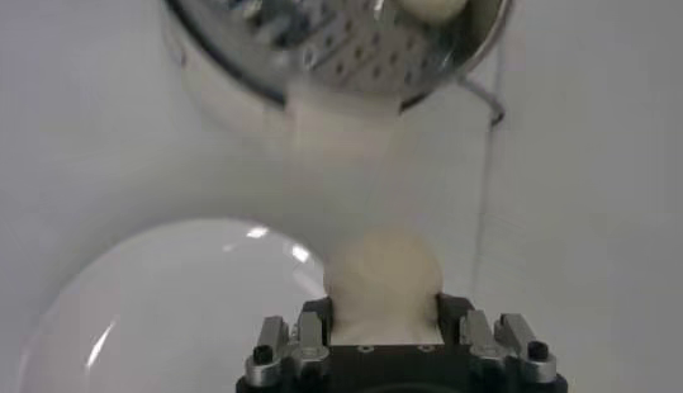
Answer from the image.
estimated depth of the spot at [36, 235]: 392 mm
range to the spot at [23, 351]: 379 mm
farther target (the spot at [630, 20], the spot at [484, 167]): the spot at [630, 20]
